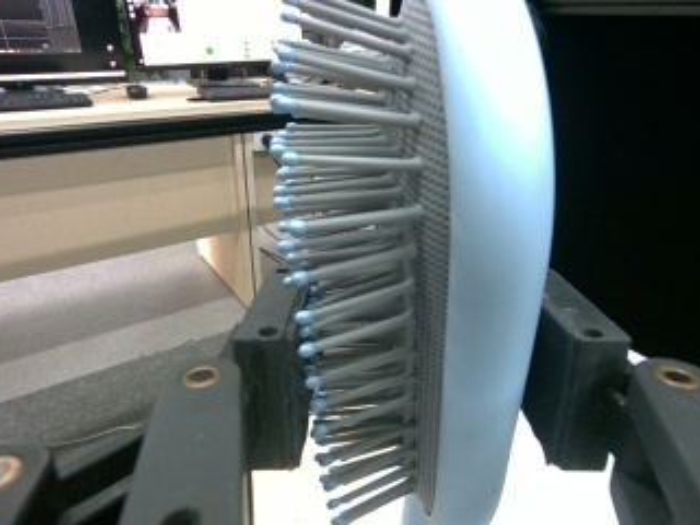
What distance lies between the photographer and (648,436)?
6.1 cm

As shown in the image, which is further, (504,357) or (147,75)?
(147,75)

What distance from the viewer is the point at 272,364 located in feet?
0.246

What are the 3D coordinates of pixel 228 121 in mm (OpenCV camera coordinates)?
(-249, -291, 988)

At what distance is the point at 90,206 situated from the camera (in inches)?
53.61

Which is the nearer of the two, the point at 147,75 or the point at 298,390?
the point at 298,390

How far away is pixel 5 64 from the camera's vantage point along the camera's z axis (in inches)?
57.80

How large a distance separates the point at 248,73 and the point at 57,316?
113.1cm

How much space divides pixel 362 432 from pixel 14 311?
2086 millimetres

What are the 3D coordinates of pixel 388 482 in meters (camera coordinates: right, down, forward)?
(0.007, 0.040, 0.087)

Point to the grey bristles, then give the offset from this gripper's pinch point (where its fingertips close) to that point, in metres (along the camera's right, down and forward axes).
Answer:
(344, 272), offset (-0.015, -0.006, -0.033)

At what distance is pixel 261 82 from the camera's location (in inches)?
70.16

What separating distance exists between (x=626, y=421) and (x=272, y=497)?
35.5 cm

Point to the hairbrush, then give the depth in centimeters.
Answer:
(475, 219), 6.5 centimeters

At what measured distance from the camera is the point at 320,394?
83 mm

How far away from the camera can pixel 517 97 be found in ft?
0.201

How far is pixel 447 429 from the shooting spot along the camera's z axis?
0.076 metres

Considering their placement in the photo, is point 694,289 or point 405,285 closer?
point 405,285

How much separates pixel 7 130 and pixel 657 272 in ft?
4.089
